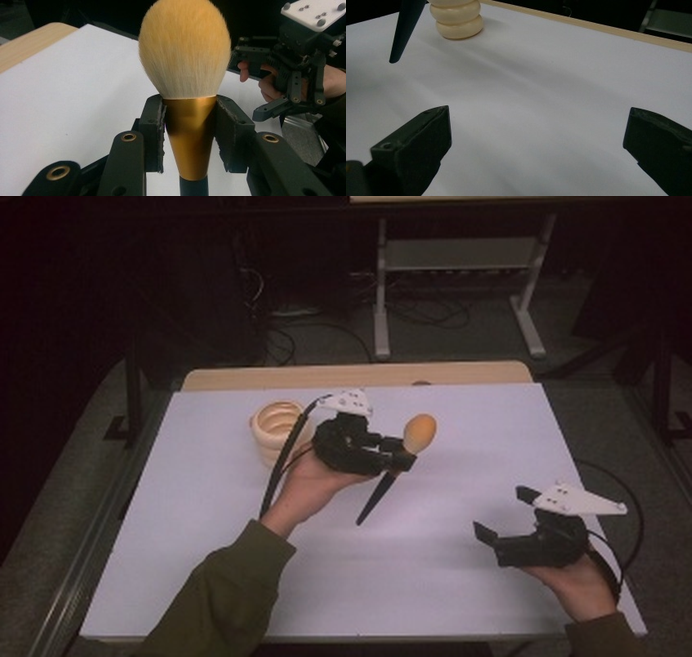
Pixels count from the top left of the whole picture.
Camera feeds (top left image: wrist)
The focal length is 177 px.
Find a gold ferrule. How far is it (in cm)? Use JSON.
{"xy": [191, 139], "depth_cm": 8.4}
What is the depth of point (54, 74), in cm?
31.6
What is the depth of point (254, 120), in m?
0.201
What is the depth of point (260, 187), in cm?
6.1
